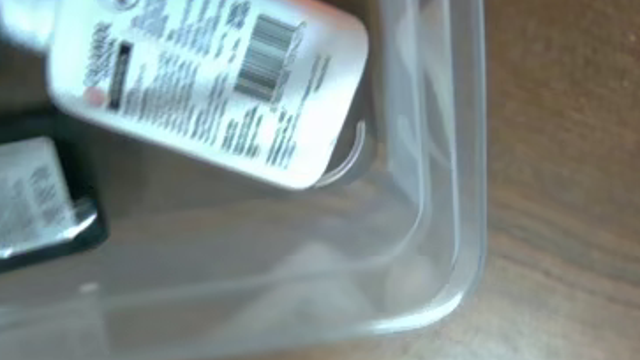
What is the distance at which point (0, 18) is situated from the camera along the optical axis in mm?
182

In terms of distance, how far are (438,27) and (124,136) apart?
0.13 m

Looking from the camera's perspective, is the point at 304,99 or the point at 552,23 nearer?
the point at 304,99

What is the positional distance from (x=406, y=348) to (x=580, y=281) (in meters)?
0.08

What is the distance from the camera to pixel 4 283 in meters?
0.24

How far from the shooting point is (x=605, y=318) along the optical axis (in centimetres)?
25.2

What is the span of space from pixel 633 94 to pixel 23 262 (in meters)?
0.23

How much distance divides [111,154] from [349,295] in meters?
0.11

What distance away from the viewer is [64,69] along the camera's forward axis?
179 mm

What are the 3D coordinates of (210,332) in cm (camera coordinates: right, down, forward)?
(-4.8, 6.8, 24.9)

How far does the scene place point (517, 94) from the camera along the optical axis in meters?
0.23

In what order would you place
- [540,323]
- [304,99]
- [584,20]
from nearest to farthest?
1. [304,99]
2. [584,20]
3. [540,323]

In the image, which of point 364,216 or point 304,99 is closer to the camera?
point 304,99

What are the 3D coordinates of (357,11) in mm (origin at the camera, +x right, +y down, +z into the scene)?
(14, -62, 219)

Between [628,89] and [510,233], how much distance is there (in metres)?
0.07

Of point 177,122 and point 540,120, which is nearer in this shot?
point 177,122

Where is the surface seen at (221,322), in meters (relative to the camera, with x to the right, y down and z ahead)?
(-0.043, 0.063, 0.248)

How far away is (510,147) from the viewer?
233mm

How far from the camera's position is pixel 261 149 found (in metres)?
0.19

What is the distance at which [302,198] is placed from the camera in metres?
0.23

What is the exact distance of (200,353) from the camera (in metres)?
0.25

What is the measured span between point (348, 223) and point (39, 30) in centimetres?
13.0

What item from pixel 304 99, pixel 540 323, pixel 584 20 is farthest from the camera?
pixel 540 323
